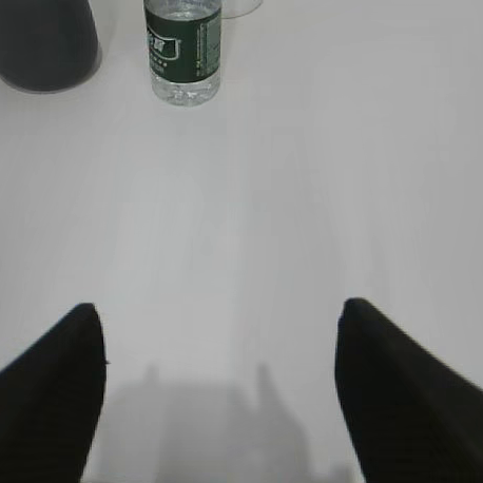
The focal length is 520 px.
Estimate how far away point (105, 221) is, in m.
0.35
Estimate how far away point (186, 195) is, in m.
0.36
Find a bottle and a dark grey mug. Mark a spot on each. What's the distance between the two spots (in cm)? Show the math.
Bottle: pixel (182, 26), depth ≈ 36.0 cm
Dark grey mug: pixel (40, 42), depth ≈ 38.1 cm
Difference across the image ≈ 10.6 cm
Depth difference = 38.1 - 36.0 = 2.1 cm
Total distance = sqrt(difference across the image^2 + depth difference^2) = sqrt(10.6^2 + 2.1^2) = 10.8 cm
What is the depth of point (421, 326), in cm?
31.0
